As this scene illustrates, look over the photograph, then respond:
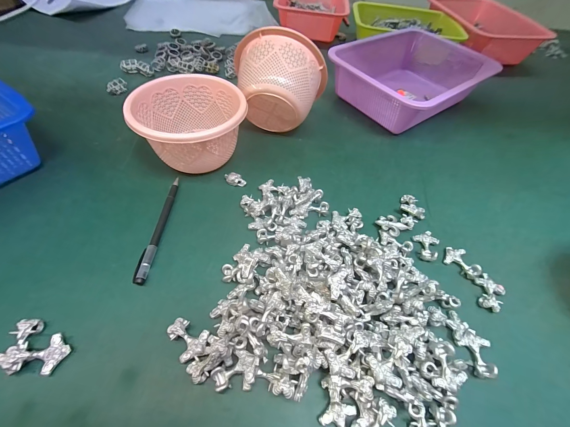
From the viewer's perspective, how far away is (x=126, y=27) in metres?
0.64

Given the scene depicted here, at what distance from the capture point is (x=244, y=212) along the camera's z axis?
0.34 meters

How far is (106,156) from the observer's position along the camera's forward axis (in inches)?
15.03

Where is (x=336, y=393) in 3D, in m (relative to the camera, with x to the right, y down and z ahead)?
(0.043, 0.150, 0.214)

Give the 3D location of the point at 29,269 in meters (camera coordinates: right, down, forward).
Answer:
(-0.265, 0.058, 0.268)

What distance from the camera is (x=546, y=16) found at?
1.26 metres

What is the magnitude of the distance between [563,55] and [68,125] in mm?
1205

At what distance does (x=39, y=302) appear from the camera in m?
0.25

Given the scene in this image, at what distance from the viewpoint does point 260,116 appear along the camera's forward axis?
0.41m

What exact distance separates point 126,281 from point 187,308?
7.4 cm

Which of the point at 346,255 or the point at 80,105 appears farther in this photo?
the point at 80,105

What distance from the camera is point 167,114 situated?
1.286ft

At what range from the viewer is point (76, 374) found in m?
0.22

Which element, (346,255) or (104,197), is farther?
(104,197)

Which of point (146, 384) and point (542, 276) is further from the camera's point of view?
point (542, 276)

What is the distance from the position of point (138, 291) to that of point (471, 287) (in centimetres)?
36.9

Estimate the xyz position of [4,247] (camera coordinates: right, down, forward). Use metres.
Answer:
(-0.304, 0.037, 0.279)

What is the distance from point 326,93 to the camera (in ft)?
1.77

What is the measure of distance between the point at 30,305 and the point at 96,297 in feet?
0.18

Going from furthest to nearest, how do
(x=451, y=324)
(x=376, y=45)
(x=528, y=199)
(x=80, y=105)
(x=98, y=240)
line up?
1. (x=376, y=45)
2. (x=80, y=105)
3. (x=528, y=199)
4. (x=98, y=240)
5. (x=451, y=324)

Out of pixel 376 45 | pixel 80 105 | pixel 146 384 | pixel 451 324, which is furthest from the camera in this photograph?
pixel 376 45

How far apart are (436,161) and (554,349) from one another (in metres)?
0.28

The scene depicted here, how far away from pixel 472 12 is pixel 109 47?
100.2 centimetres
